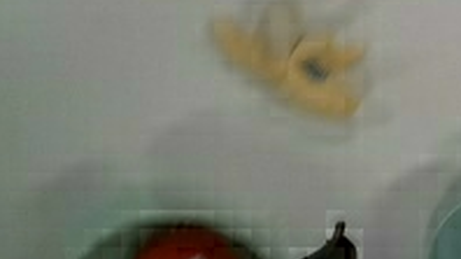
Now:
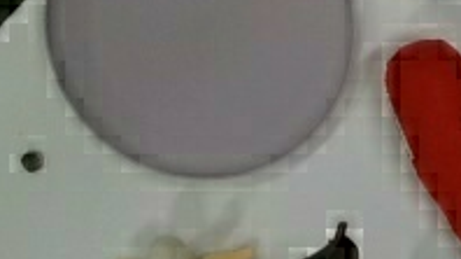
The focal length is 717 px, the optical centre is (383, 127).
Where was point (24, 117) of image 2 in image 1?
out of view
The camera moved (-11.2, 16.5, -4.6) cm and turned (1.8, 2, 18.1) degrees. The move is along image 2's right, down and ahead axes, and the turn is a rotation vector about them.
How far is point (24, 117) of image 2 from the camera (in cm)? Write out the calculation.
Match in image 1: out of view, so can't triangulate
Depth ≈ 60.5 cm
